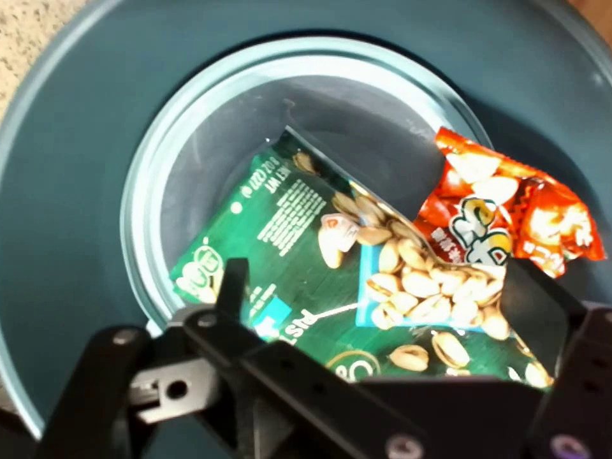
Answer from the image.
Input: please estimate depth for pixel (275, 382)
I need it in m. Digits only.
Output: 0.086
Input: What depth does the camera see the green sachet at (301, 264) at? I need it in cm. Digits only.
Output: 22.4
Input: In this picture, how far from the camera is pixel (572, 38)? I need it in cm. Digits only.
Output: 18.2
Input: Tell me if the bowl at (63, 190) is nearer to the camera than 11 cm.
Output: nope
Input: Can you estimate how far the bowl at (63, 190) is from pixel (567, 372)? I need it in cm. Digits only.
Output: 21.6
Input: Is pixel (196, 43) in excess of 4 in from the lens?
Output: yep
